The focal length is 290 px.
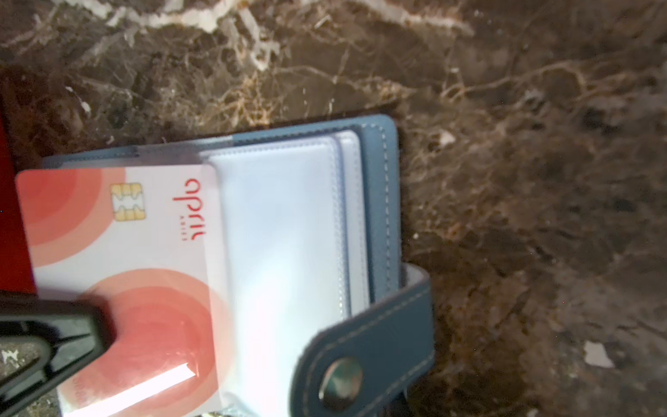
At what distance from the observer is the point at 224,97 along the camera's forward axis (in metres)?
0.11

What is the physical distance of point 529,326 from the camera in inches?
3.02

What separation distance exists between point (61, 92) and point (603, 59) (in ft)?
0.68

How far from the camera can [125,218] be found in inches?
3.89

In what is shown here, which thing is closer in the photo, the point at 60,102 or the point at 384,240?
the point at 384,240

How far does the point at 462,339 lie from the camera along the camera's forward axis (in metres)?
0.08

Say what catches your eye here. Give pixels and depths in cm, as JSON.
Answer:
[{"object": "white credit card", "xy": [132, 241], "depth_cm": 9.9}]

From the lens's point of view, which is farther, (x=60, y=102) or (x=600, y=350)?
(x=60, y=102)

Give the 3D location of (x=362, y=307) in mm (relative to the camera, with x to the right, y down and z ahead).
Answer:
(9, 28, 86)

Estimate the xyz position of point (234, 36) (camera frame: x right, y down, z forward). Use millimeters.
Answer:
(-34, -56, 107)

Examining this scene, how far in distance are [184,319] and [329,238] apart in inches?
2.36

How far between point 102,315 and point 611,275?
0.15 meters

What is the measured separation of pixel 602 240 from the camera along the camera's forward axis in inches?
2.71

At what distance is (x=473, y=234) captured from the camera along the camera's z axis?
81mm

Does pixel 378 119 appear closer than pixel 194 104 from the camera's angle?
Yes

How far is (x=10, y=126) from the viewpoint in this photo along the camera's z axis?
16.5 cm

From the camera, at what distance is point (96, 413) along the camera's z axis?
10.5 cm
